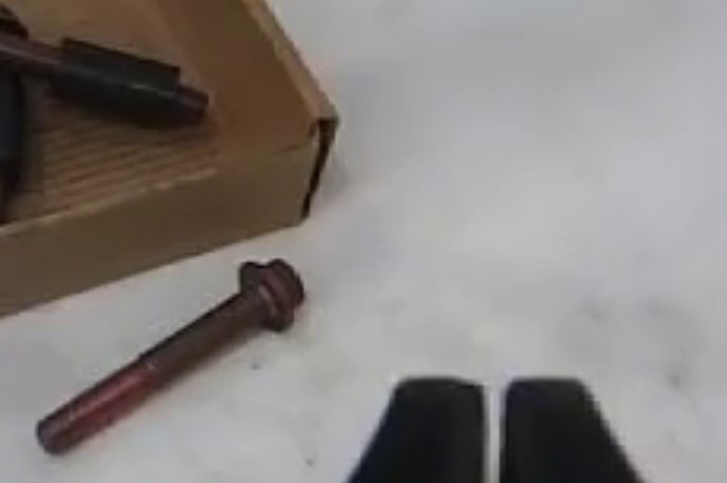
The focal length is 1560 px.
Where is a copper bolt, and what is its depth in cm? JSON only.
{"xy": [267, 301], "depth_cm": 39.6}
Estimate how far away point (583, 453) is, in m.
0.101
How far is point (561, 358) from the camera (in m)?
0.419
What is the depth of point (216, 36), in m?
0.453
